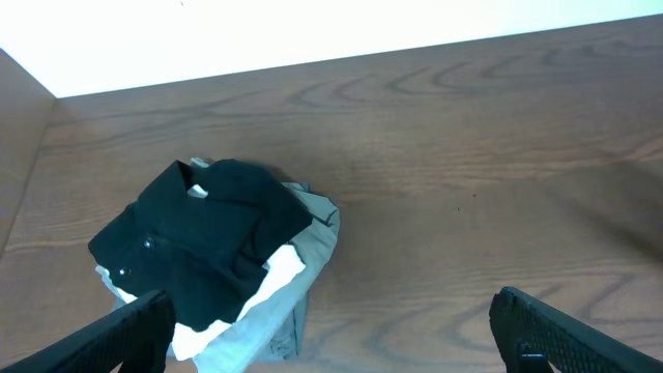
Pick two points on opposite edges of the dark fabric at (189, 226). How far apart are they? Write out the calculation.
Real size ≈ 19.6 cm
Opposite edges: (146, 187), (257, 288)
Apparent size = √((257 − 146)² + (288 − 187)²) = 150 px
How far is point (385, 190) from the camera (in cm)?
58.0
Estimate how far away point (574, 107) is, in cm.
63.8
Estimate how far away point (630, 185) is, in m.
0.556
